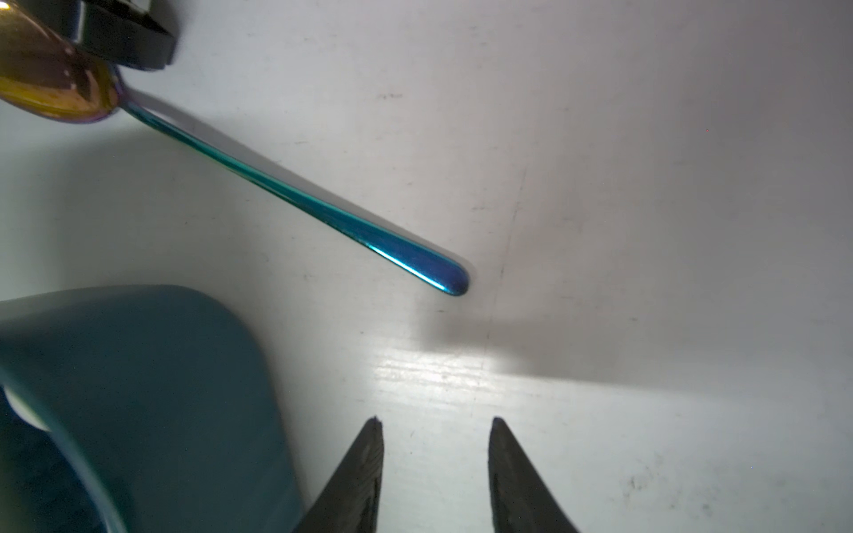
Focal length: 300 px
How big a vertical shift, in the gripper frame, aims the gripper at the iridescent spoon located at (295, 200)?
Answer:
up 5.9 cm
How far ahead of the fingertips, along the approach axis, is the iridescent spoon located at (295, 200)?
Answer:
4.3 cm
What's the sideways correction so the jaws line up with the iridescent spoon located at (295, 200)?
Answer:
left 4.8 cm
